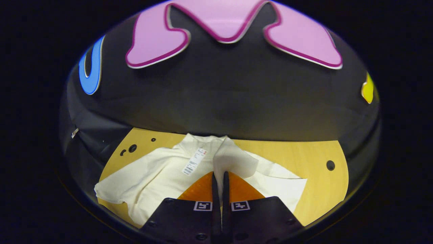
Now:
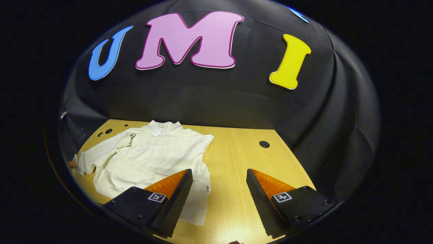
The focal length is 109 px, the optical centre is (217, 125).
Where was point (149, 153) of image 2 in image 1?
hidden
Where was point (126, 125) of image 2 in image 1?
[153, 139]
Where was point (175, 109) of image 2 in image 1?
[225, 125]
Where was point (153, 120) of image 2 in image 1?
[188, 134]
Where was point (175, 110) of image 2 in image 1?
[225, 126]
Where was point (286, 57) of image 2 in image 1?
out of view
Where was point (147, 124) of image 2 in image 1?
[182, 141]
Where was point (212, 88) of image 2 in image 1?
[299, 96]
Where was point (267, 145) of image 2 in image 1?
[332, 166]
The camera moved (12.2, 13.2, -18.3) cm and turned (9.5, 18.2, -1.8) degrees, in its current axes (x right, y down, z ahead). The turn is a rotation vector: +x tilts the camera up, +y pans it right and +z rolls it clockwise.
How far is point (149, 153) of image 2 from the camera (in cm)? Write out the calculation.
In image 1: hidden, so can't triangulate
Depth by eye ≈ 34.9 cm
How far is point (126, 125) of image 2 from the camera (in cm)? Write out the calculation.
In image 1: (153, 139)
Lens distortion: too large to triangulate
Depth by eye ≈ 48.9 cm
